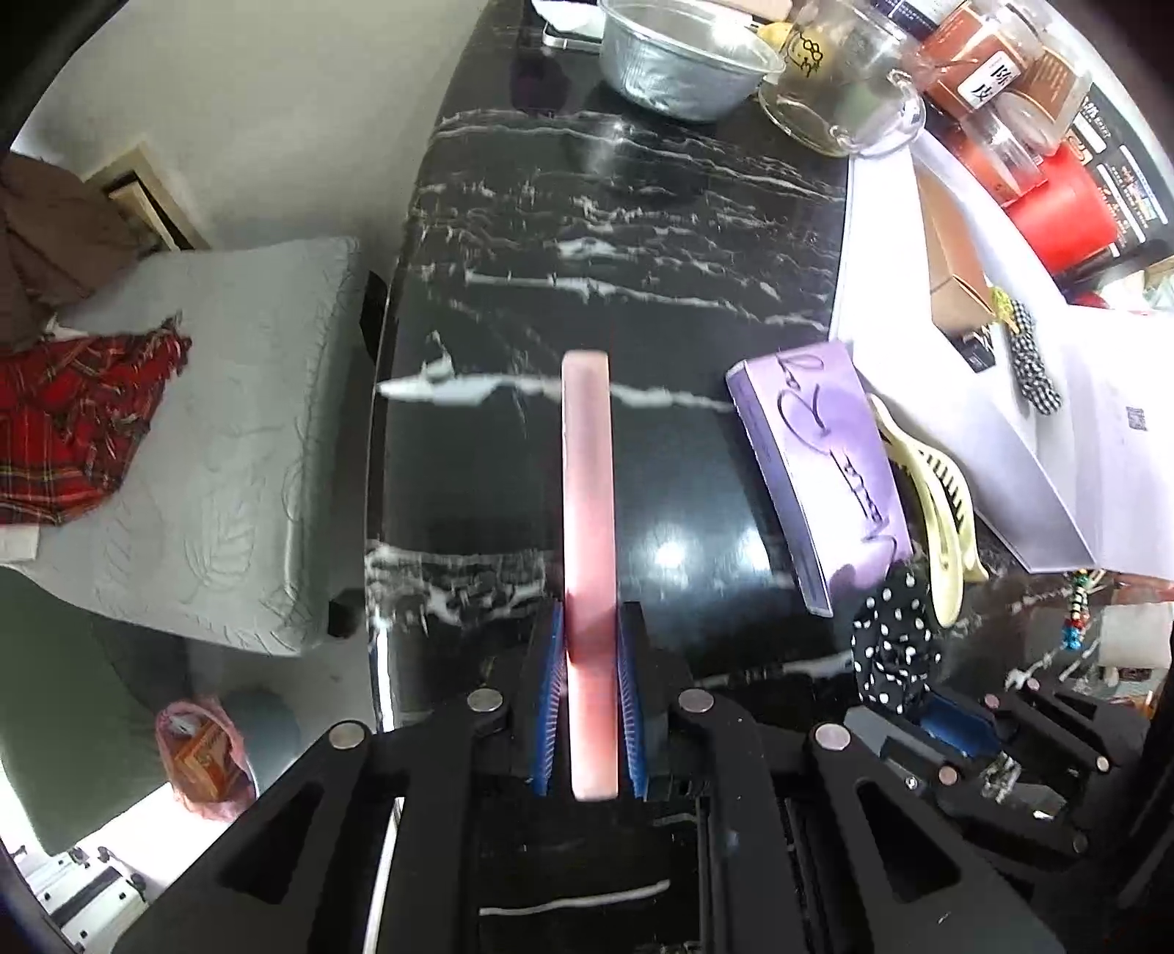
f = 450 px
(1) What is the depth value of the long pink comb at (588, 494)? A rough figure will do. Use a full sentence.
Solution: From the lens, the long pink comb at (588, 494) is about 13cm away.
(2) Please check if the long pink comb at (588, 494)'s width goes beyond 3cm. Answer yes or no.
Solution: No.
